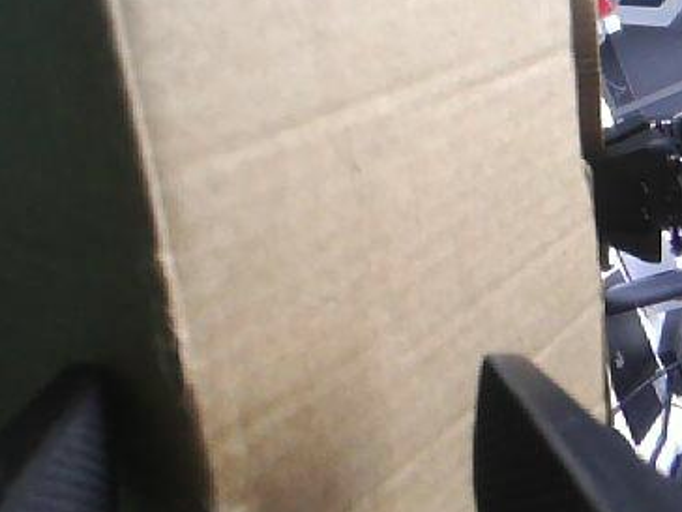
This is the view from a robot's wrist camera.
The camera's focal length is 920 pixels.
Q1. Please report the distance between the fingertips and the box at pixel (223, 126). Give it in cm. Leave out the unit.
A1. 4.1

